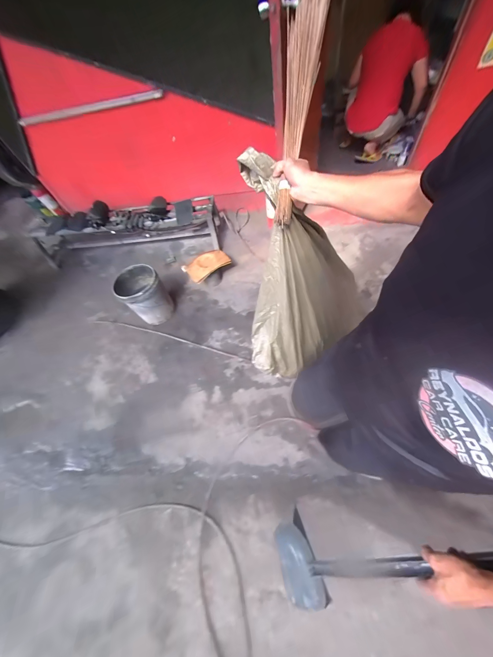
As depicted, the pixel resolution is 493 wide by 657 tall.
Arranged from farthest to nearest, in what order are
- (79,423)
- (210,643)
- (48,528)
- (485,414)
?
(79,423)
(48,528)
(210,643)
(485,414)

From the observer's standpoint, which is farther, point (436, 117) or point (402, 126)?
point (402, 126)

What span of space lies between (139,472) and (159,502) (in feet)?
0.650

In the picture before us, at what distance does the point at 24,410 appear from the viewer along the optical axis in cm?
148.1

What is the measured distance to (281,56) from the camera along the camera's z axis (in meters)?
0.906

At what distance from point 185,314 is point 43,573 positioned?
1.417 meters

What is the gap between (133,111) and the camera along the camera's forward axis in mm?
1690

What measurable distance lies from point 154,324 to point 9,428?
3.570 feet

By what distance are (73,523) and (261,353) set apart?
1246 millimetres

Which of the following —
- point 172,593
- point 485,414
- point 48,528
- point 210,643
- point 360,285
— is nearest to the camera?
point 485,414

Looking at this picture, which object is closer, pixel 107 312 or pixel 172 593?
pixel 172 593

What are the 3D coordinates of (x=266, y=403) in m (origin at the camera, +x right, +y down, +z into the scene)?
(0.116, 0.441, 1.329)

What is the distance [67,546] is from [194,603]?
2.129 ft

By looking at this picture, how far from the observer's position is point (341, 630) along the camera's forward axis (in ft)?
2.704

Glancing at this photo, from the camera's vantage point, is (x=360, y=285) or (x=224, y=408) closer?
(x=224, y=408)

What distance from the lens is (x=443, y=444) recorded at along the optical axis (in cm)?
21.0

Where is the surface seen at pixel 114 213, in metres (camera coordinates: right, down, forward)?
(-1.051, -0.922, 1.800)

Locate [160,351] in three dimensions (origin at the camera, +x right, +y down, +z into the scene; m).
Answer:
(-0.596, 0.161, 1.554)

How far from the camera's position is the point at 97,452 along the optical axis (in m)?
1.310

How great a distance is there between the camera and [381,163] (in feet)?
6.021

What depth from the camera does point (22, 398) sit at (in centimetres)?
151.5

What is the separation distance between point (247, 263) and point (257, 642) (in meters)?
1.971

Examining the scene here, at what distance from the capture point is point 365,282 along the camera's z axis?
169.0cm
